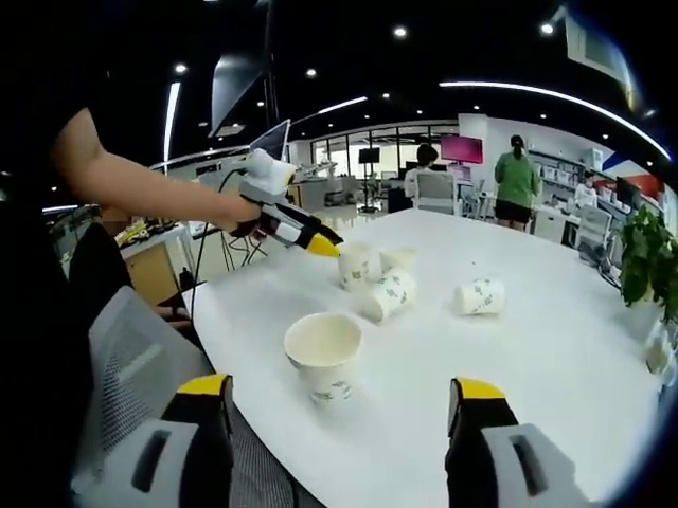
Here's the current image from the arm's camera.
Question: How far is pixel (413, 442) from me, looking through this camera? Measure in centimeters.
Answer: About 16.8 cm

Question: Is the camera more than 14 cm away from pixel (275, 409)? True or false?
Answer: True

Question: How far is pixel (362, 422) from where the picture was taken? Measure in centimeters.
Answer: About 19.9 cm

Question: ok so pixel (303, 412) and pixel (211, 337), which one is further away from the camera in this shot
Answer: Pixel (211, 337)

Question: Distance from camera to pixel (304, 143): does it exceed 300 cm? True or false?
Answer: True

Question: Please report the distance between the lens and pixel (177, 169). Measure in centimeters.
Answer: About 417.8 cm

